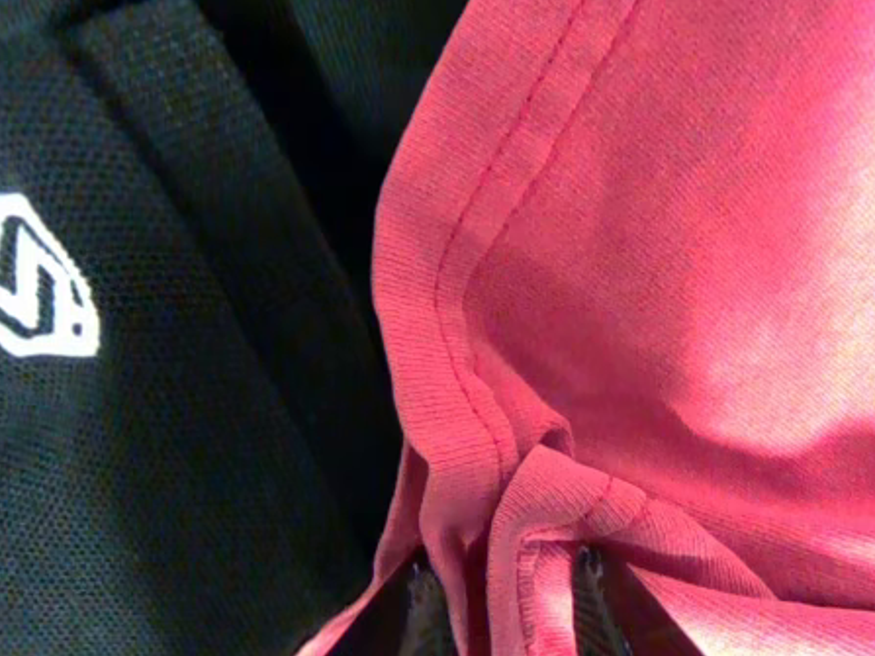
1. Sweeping right in the camera image, does the gripper travel away from or toward the small white logo @ (2,279)?
A) toward
B) away from
B
2. To close the horizontal gap between the small white logo @ (2,279) and the gripper by moving only the small white logo @ (2,279), should it be shifted right or left?
A) left
B) right
B
3. Which side edge, left or right, could the red cloth @ (754,281) reach only after the longer sideways trip?
A) left
B) right
A
